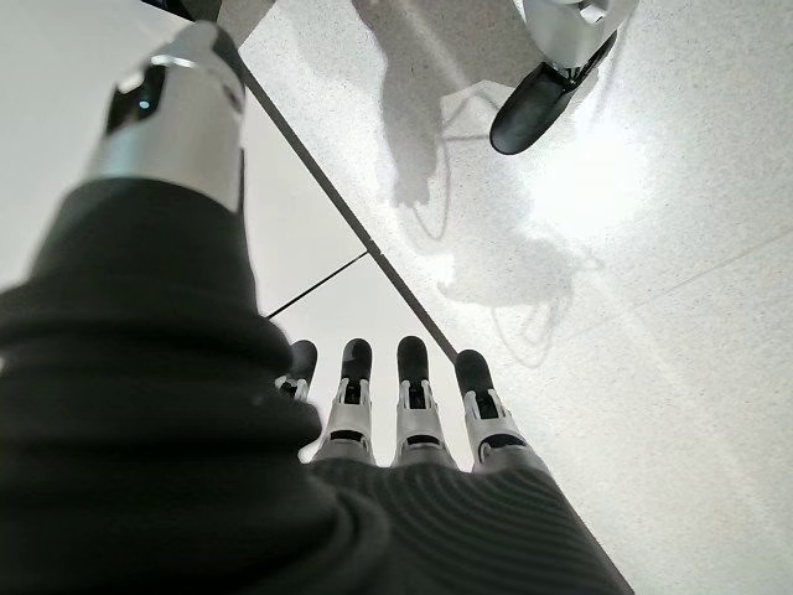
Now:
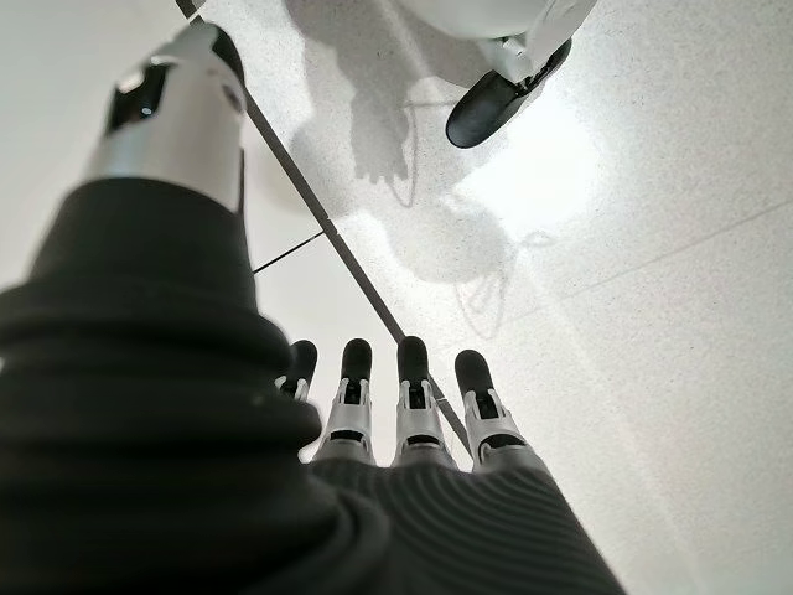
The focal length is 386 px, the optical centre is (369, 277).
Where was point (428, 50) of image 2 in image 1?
[463, 59]
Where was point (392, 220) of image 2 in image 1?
[436, 234]
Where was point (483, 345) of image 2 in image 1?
[549, 362]
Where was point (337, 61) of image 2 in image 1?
[372, 80]
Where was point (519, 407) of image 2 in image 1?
[597, 430]
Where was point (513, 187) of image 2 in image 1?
[567, 189]
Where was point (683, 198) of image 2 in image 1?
[766, 184]
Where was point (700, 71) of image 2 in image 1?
[768, 46]
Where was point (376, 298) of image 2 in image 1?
[425, 317]
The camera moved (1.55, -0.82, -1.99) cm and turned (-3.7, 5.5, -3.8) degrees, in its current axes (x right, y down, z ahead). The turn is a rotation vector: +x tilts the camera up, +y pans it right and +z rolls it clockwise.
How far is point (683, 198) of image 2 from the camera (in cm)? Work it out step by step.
In image 1: (766, 184)
Lens distortion: too large to triangulate
Depth ≈ 53.8 cm
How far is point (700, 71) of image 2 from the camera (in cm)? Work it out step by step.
In image 1: (768, 46)
Lens distortion: too large to triangulate
Depth ≈ 49.3 cm
